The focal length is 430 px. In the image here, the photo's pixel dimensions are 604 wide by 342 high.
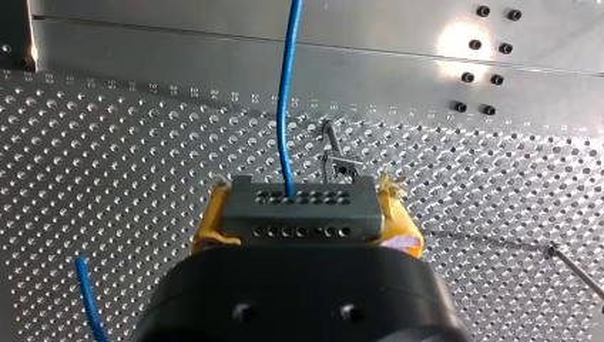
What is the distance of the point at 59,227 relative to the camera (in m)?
0.476

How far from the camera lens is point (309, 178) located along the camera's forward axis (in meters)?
0.461

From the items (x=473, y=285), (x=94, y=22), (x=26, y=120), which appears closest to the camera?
(x=94, y=22)

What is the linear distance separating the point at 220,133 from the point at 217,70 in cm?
6.3

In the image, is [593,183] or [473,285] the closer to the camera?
[593,183]

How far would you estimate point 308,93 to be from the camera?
426 millimetres

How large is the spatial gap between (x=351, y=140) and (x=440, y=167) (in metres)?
0.102

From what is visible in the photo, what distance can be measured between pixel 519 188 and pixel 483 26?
0.592 ft

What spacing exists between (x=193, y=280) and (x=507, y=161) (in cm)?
44.8

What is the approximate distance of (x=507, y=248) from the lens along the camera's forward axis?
49.7 centimetres

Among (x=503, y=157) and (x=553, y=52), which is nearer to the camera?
(x=553, y=52)

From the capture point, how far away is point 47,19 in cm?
39.6

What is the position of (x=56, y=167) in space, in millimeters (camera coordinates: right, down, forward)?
(-257, -9, 451)

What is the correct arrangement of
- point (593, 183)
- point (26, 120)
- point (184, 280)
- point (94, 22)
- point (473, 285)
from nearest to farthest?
point (184, 280) < point (94, 22) < point (26, 120) < point (593, 183) < point (473, 285)

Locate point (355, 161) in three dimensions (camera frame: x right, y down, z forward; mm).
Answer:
(42, -11, 325)

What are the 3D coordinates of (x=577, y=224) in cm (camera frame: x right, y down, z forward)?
(31.4, 5.5, 48.5)

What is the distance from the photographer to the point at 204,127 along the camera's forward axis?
0.440 m

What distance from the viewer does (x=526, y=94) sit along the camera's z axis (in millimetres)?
430

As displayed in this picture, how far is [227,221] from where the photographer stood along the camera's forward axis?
11.7 cm

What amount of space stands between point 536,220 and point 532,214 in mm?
10

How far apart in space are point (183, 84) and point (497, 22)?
0.307 m

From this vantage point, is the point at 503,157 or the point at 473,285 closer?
the point at 503,157

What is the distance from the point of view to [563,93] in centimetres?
43.0
